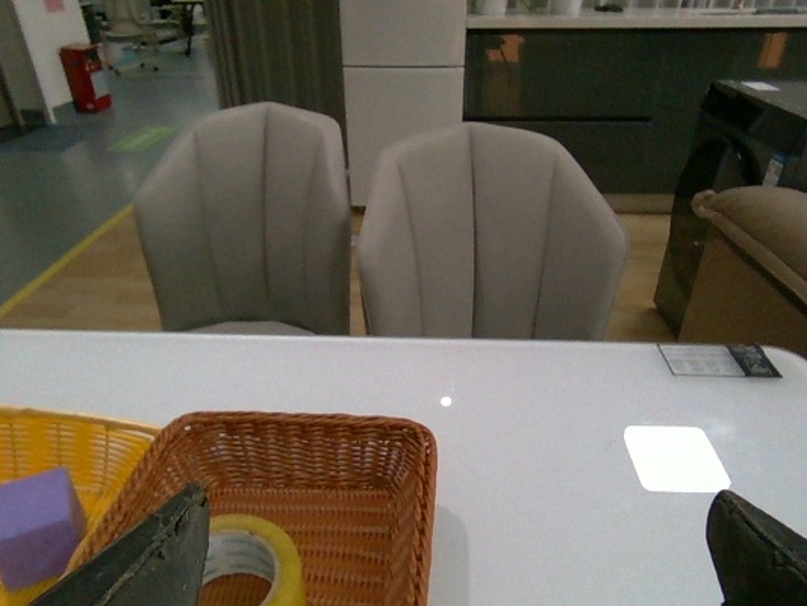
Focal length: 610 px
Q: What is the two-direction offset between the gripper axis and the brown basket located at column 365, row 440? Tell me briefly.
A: It's 1.9 inches left and 10.1 inches down.
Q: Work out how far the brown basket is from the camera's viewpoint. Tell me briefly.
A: I'd estimate 21.4 inches.
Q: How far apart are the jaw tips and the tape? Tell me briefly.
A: The gap is 16.1 inches.
